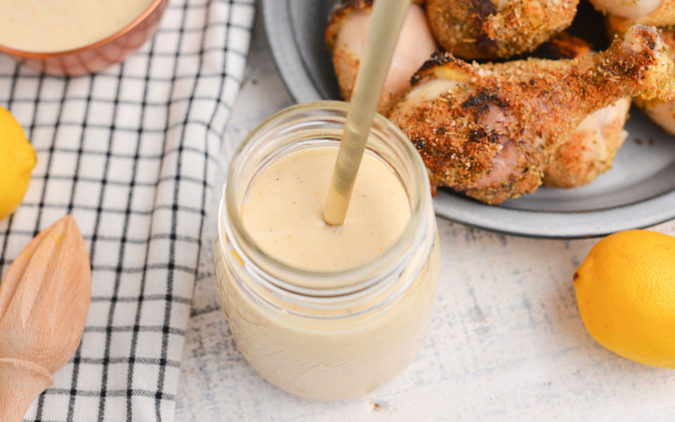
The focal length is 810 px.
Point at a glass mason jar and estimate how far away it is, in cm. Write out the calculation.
Position in the image: (326, 304)
Opposite edges: (314, 104), (337, 397)
Size in pixels = sqrt((337 - 314)^2 + (397 - 104)^2) = 294 px
Physical size: about 11.2 cm
Distance from the camera = focal length * physical size / size in pixels = 810 * 11.2 / 294 = 30.9 cm
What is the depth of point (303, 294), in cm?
28.5
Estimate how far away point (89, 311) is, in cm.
40.7
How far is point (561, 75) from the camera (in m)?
0.371
